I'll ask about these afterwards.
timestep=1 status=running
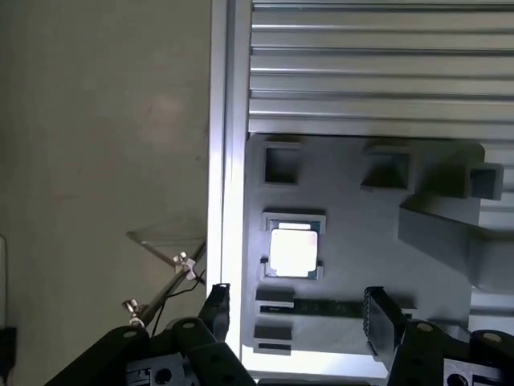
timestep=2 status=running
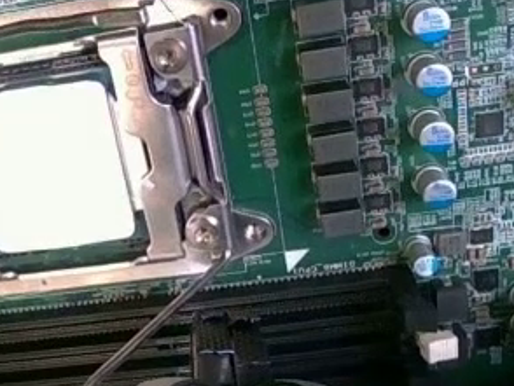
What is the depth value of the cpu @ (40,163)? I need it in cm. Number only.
16.0

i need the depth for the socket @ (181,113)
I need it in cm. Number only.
15.8

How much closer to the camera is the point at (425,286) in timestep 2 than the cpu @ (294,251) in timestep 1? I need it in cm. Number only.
9.0

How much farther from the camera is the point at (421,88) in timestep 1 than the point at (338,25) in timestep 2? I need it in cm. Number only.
13.5

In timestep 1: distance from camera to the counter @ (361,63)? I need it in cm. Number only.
28.5

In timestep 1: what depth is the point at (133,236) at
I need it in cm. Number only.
117.2

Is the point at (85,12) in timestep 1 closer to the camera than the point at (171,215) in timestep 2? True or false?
false

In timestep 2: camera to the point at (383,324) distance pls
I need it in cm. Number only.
19.0

